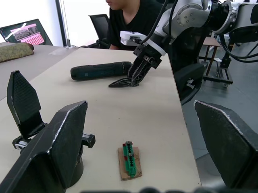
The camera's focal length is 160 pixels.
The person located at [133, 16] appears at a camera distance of 84.9 cm.
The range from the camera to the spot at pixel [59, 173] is 6.3 cm.
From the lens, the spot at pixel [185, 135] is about 26.4 cm away.
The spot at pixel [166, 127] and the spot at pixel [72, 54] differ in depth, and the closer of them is the spot at pixel [166, 127].
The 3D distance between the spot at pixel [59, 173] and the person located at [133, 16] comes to 91.0 cm.
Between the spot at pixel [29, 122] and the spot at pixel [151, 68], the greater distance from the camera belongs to the spot at pixel [151, 68].
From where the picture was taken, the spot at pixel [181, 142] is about 25.1 cm away.
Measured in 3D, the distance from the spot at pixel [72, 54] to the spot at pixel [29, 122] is 52.8 cm.
